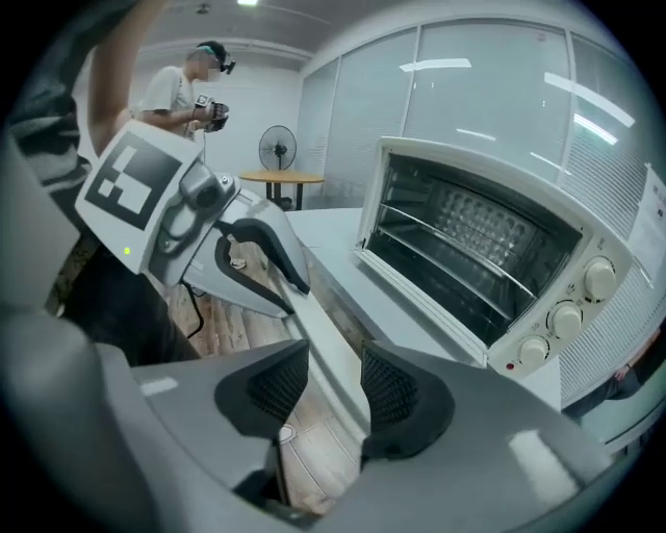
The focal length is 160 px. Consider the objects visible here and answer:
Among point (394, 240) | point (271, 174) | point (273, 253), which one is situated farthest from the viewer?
point (271, 174)

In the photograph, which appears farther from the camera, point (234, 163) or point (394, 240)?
point (234, 163)

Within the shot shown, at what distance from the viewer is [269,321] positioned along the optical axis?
99.7 cm

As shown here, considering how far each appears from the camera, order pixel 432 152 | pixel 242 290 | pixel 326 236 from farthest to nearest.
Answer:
pixel 326 236
pixel 432 152
pixel 242 290

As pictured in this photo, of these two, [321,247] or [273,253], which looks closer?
[273,253]

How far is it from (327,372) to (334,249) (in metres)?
0.330

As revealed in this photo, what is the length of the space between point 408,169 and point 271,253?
0.327 meters

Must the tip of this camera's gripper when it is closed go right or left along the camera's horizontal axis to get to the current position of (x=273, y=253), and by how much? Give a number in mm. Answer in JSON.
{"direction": "left", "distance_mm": 54}

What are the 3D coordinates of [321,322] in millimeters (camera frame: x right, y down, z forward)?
(-13, 51, 133)

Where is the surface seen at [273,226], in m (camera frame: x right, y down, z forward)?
(-0.055, -0.033, 0.130)

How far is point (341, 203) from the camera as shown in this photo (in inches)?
71.20

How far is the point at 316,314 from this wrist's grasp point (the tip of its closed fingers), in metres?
0.034

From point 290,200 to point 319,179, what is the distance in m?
1.861

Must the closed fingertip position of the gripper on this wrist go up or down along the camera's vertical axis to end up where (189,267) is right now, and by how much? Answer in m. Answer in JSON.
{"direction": "up", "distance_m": 0.051}

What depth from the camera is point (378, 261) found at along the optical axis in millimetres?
338

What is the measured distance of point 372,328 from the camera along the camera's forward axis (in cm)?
24.7

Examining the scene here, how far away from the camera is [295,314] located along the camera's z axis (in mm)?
136

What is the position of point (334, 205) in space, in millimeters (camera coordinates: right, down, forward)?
(-11, -759, 1950)

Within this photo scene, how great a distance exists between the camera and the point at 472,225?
12.93 inches

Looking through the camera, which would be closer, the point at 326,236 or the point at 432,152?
the point at 432,152

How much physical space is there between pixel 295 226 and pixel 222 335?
36.22 inches

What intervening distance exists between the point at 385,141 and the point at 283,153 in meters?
2.805

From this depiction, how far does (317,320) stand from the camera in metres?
0.134

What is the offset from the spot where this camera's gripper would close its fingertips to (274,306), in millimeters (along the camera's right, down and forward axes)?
(-46, -16, 23)

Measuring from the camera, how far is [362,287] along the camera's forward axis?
0.310 meters

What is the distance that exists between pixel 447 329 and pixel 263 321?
1.063 meters

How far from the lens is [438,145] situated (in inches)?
6.64
